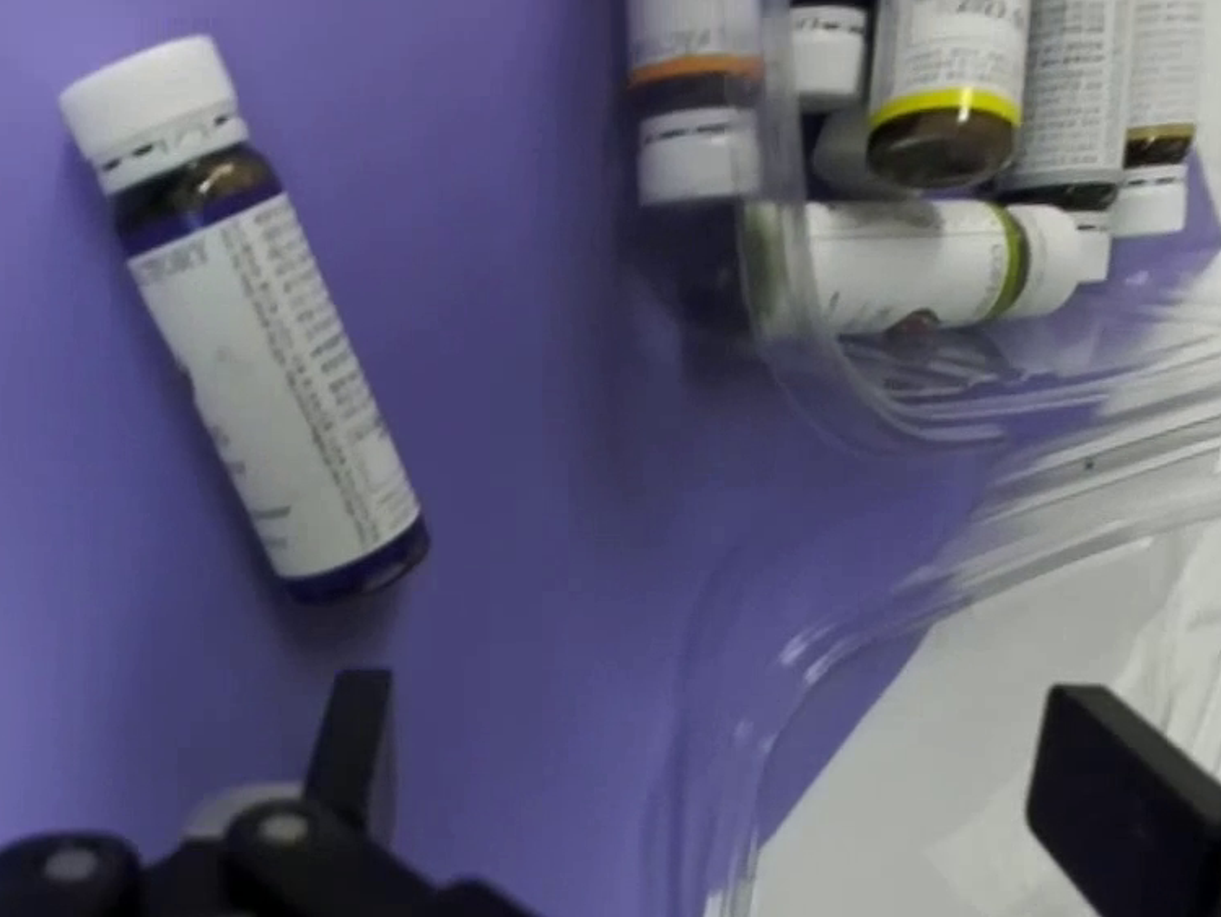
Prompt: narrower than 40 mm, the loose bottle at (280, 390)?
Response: yes

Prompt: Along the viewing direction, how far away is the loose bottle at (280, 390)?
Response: 16.4 cm

